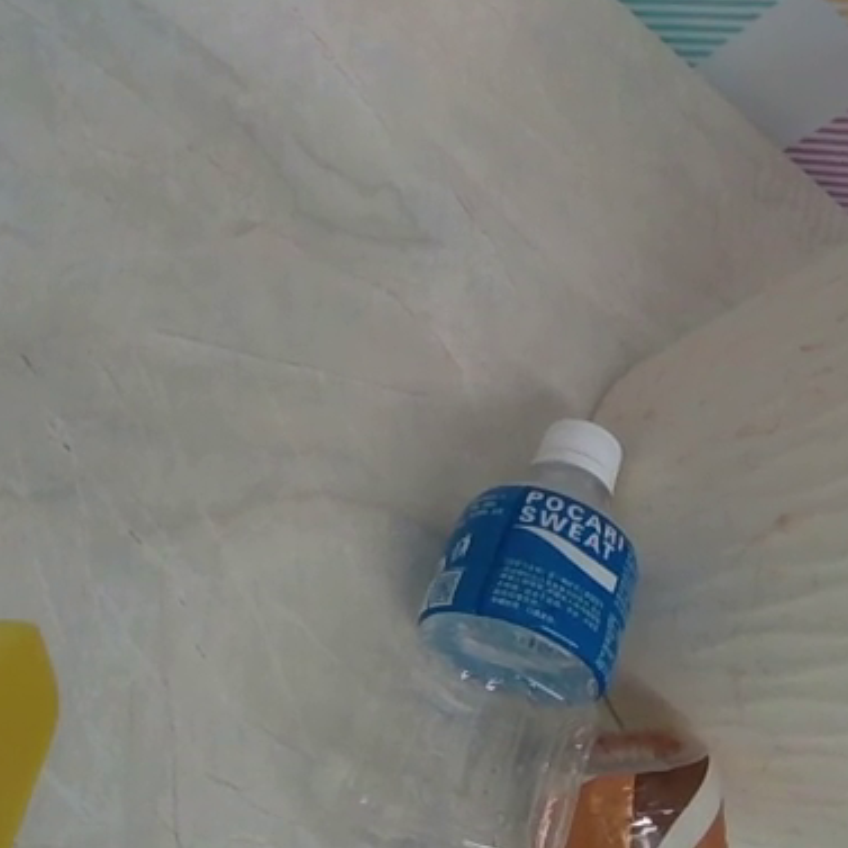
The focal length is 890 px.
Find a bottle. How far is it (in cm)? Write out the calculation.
Pixel: (482, 741)
Endpoints: (419, 630), (608, 681)
Apparent size = √((608 − 419)² + (681 − 630)²) = 196 px
True size ≈ 6.2 cm
Distance = focal length × true size ÷ apparent size = 890 × 6.2 ÷ 196 = 28.2 cm
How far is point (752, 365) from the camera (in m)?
0.30
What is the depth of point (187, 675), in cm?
25.3
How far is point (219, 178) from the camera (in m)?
0.32
